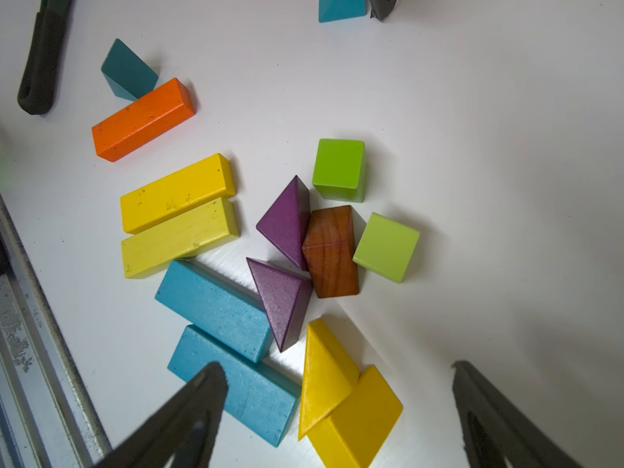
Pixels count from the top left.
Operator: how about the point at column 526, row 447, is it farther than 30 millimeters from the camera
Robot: Yes.
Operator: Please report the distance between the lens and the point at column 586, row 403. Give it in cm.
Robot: 13.6 centimeters.
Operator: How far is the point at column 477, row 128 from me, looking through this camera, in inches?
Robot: 6.9 inches.
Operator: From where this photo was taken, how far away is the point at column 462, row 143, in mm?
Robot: 176 millimeters.
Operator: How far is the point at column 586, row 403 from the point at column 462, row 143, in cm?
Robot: 16.0 centimeters.
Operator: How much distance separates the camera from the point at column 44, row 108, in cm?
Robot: 27.8 centimeters.
